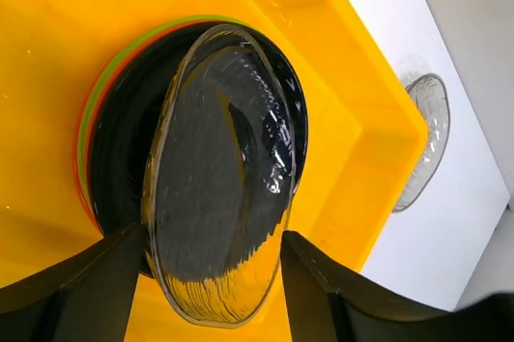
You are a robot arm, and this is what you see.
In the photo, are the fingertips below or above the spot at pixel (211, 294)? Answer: Above
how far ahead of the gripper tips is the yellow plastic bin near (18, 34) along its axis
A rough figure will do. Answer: 91 mm
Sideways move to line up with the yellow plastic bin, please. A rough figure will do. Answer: Left 93 mm
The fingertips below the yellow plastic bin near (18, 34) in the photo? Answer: Yes
